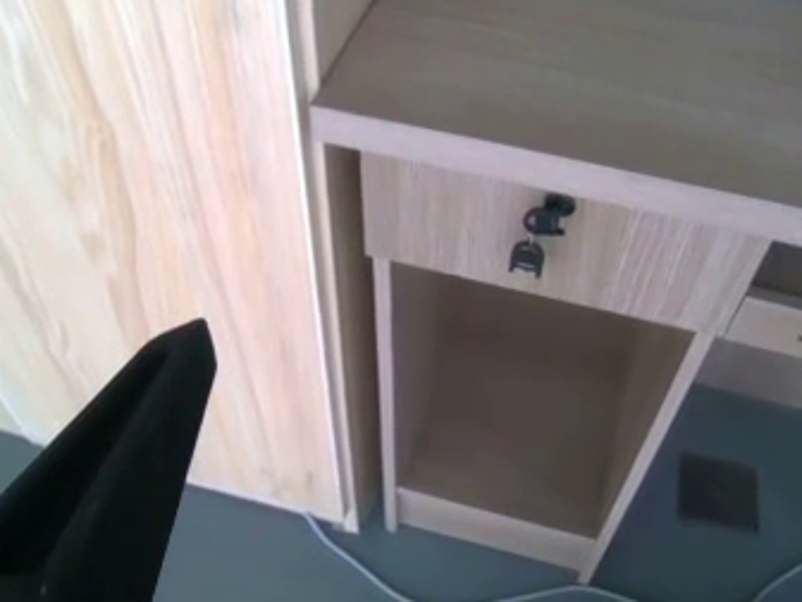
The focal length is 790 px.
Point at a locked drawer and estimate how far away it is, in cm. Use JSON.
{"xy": [636, 263], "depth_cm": 55.2}
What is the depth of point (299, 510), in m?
0.968
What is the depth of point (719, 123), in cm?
51.7
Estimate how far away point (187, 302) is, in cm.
69.0
